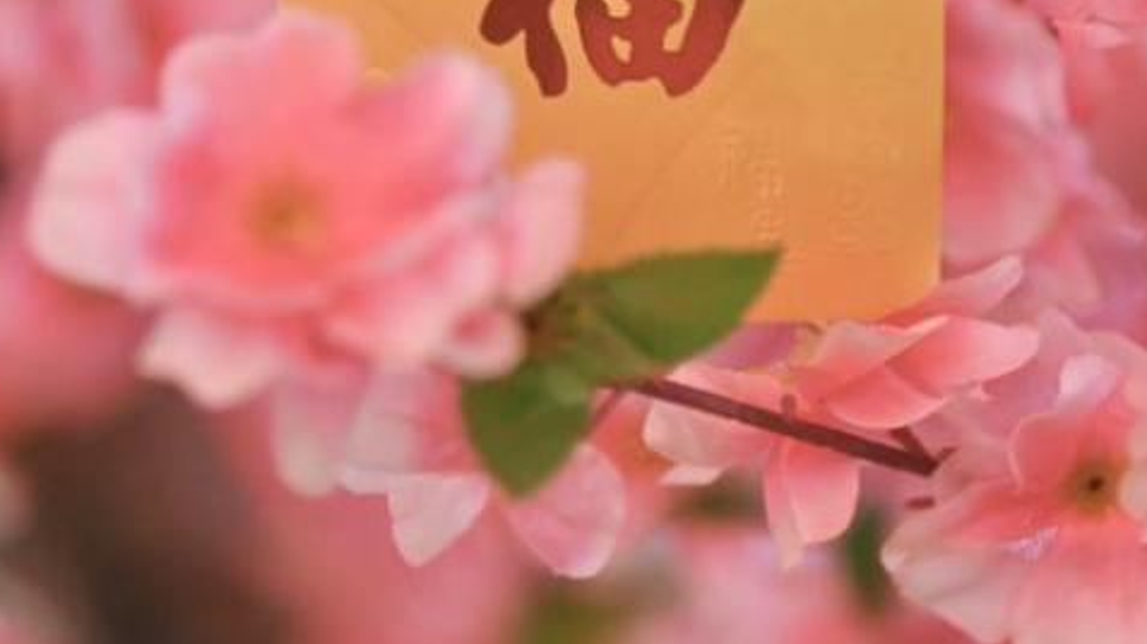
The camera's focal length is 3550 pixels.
Estimate depth: the spot at <340, 383>. Use mm. A rough figure will do.
Approximately 342 mm

Find the depth of the green leaf at <660, 311>. Use mm. A rough figure will do.
Approximately 358 mm

How far into the scene is the brown twig at <792, 426>, counting from the camera (mm)? A rough figure will do.
Approximately 371 mm

How far away does the pink blossom at <306, 222> sit from the point where this was shot (mm)? A rough figure will do.
Approximately 346 mm

